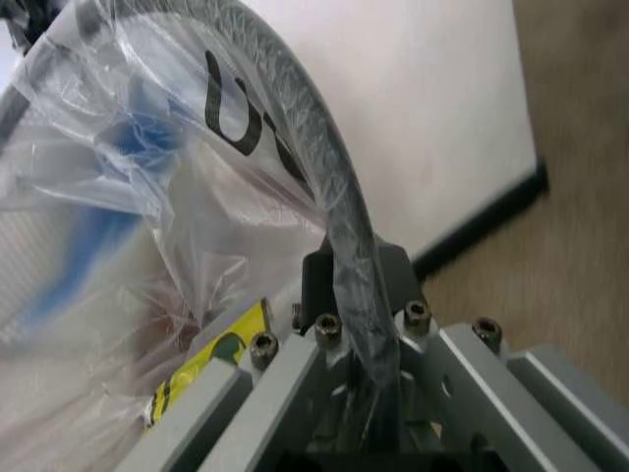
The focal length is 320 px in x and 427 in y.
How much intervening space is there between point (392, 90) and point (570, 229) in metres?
0.337

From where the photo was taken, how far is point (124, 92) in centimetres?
14.9

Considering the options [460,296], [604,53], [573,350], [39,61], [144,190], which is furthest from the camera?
[604,53]

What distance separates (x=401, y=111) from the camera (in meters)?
0.469

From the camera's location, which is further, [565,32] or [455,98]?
[565,32]

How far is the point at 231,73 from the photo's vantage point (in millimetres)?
131

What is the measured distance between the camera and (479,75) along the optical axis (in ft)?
1.527

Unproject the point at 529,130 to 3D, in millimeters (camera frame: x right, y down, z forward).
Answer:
(354, -132, 515)

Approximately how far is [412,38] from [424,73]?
0.041 metres

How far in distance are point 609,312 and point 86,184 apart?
57.9cm

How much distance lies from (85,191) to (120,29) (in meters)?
0.077

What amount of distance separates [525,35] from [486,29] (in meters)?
0.561

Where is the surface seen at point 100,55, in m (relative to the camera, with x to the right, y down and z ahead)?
(-0.092, -0.059, 0.137)

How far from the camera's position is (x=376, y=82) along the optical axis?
1.466 feet

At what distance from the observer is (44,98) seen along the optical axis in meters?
0.145

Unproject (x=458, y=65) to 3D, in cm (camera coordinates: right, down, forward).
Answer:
(21.0, -18.6, 45.4)

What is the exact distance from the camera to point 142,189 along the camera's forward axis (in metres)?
0.174

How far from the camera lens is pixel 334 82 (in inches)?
17.25

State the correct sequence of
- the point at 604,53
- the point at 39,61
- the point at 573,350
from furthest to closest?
the point at 604,53 → the point at 573,350 → the point at 39,61

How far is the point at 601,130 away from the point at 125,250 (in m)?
0.761

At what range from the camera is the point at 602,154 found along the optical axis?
0.546 m

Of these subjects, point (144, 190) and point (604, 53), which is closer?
point (144, 190)

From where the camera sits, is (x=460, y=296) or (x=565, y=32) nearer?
(x=460, y=296)
